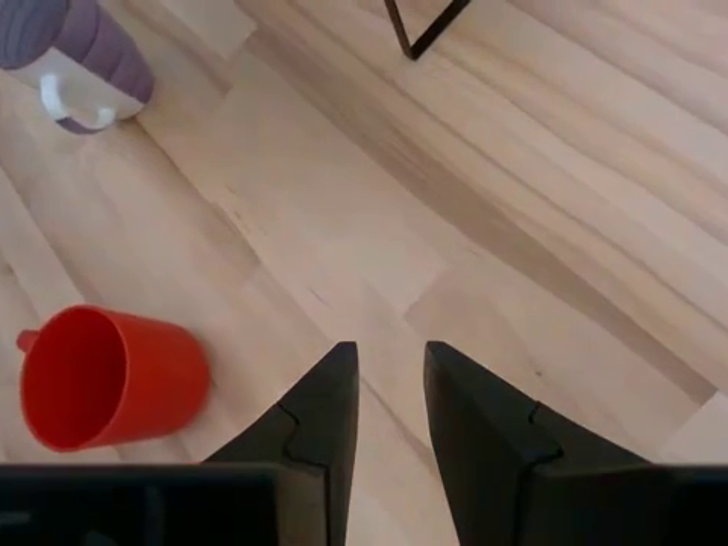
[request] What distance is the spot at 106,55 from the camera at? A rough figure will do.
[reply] 37 cm, roughly.
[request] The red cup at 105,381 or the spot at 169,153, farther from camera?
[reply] The spot at 169,153, by depth.
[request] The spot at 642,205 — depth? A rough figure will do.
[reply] It's about 30 cm away.
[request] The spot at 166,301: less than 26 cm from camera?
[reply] no
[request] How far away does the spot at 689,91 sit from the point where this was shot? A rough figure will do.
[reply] That's 30 cm.
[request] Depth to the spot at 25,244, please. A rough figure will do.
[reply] 45 cm.
